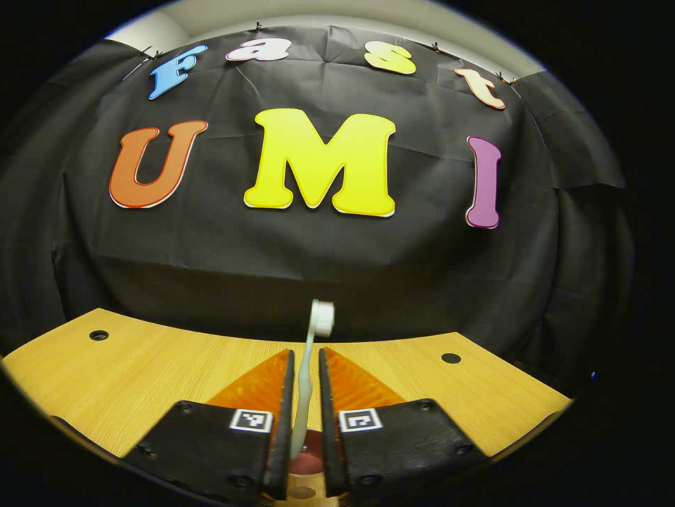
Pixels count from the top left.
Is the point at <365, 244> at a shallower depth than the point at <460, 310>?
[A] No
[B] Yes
[B] Yes
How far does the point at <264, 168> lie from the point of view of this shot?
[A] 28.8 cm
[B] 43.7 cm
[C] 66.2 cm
[B] 43.7 cm
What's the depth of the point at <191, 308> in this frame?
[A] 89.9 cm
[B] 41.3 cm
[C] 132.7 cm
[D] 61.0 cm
[B] 41.3 cm
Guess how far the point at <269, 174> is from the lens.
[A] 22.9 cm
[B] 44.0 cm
[B] 44.0 cm
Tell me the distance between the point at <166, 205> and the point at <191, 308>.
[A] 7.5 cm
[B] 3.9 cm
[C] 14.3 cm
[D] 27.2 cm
[D] 27.2 cm
